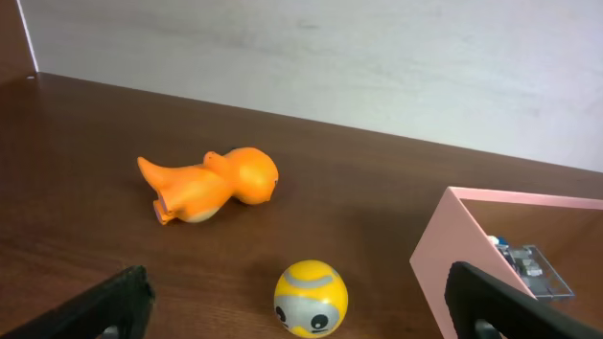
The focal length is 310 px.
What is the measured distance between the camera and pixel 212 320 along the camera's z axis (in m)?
0.249

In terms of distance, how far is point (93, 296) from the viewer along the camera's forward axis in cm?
7.2

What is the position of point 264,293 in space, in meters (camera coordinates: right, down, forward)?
(-0.033, 0.111, 0.277)

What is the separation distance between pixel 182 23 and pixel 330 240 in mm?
475

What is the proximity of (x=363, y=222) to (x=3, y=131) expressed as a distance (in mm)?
507

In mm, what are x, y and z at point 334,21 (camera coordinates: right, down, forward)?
(56, -256, 536)

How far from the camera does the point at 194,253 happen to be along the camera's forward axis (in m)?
0.303

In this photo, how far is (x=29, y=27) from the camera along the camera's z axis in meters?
0.590

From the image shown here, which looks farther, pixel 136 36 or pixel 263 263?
pixel 136 36

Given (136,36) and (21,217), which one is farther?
(136,36)

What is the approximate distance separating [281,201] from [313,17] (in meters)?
0.338

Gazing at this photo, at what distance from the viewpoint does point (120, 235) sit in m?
0.308

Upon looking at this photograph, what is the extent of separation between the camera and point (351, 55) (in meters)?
0.561

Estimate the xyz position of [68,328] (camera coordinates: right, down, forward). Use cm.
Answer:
(-4.7, 3.2, 6.2)

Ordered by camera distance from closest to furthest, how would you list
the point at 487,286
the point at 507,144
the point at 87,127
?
the point at 487,286 < the point at 87,127 < the point at 507,144

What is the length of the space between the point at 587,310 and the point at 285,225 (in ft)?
1.064

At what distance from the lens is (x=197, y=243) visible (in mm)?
313

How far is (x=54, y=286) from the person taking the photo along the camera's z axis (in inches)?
9.90

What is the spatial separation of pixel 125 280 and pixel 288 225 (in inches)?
10.97

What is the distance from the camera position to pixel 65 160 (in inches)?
15.60

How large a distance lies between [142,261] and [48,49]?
0.575 meters

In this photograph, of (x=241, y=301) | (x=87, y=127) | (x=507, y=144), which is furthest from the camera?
(x=507, y=144)
